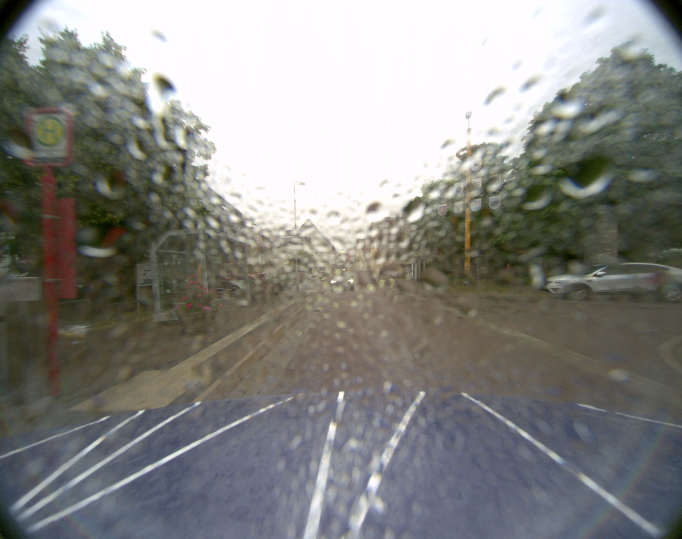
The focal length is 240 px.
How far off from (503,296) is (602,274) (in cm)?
382

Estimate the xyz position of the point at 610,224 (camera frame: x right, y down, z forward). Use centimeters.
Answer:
(1569, -279, 1402)

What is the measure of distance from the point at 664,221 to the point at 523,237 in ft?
27.2

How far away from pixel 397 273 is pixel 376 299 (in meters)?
23.2

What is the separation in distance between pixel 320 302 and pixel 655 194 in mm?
18427

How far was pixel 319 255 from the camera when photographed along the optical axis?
3979 centimetres

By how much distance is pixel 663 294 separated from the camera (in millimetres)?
9244

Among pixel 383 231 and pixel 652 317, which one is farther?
pixel 383 231

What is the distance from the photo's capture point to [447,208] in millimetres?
17834

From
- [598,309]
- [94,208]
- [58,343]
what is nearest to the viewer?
[58,343]

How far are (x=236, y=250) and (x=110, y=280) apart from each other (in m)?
15.5

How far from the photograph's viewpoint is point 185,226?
9.32 m

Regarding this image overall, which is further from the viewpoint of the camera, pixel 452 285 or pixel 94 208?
pixel 452 285

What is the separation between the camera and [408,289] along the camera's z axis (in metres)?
17.4

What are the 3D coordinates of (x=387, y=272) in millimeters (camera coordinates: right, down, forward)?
(6753, -9, 35597)

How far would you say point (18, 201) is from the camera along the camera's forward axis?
605 cm

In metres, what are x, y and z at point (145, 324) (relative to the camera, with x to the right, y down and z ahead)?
(-6.25, 1.66, 7.60)

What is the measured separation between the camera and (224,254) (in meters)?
26.1

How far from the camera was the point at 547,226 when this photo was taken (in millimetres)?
13988

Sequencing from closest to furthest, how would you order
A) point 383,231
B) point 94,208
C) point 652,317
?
point 94,208, point 652,317, point 383,231

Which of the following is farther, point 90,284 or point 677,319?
point 90,284

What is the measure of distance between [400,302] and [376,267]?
29.1 metres

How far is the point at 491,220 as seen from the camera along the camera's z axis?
2708 centimetres
